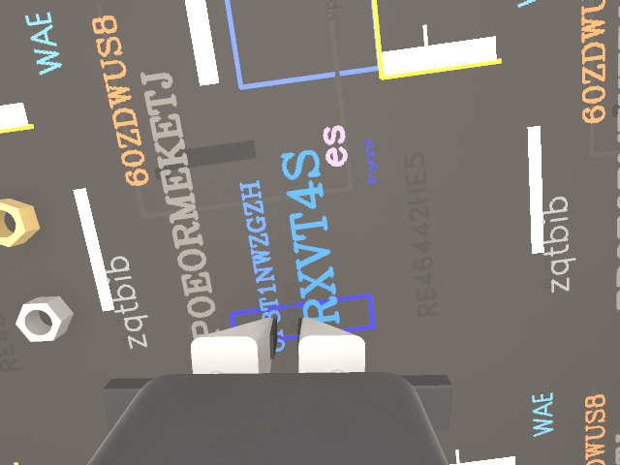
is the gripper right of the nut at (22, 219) yes
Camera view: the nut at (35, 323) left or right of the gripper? Left, I think.
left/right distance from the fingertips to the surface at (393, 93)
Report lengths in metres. Approximately 0.042 m right.
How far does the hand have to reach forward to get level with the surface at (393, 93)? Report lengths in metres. I'd say 0.010 m.
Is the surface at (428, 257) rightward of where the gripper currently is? yes
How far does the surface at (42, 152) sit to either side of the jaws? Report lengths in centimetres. About 9.6 cm left, I think.
